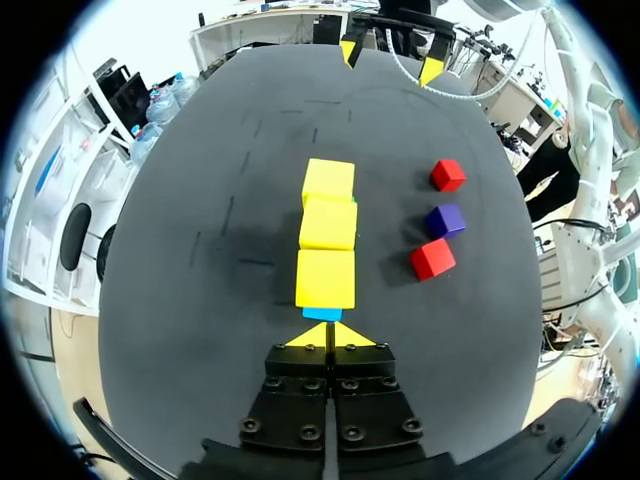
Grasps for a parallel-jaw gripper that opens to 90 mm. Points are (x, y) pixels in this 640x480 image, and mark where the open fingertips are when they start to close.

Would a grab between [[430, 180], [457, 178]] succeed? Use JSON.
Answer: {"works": true}

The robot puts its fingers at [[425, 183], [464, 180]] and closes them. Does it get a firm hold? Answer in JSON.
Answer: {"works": true}

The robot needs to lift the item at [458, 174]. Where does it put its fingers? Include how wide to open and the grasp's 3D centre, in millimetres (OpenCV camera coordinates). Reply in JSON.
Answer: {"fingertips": [[427, 172], [461, 190]], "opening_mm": 54, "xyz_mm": [151, -83, 237]}

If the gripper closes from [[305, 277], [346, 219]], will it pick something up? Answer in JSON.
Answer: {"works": false, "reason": "too_narrow"}

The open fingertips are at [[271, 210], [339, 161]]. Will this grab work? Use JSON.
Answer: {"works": false, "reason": "slips"}

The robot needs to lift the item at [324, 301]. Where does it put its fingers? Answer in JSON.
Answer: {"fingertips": [[287, 239], [365, 241]]}

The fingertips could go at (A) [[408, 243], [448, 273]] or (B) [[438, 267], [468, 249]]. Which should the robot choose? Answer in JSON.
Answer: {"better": "A", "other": "finger_hits_object"}

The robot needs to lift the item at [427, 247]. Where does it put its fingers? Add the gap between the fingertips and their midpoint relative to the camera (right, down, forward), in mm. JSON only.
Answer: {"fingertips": [[412, 240], [441, 284]], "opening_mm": 56, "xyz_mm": [101, 18, 200]}

